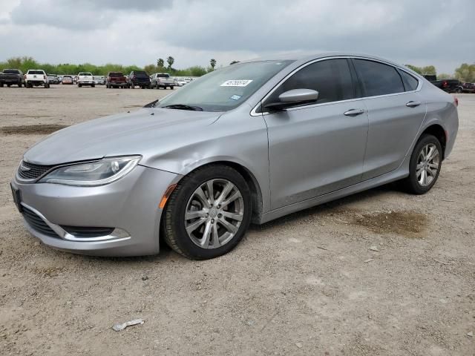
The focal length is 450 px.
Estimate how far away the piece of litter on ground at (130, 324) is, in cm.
258.8
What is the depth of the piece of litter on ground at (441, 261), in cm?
338.3
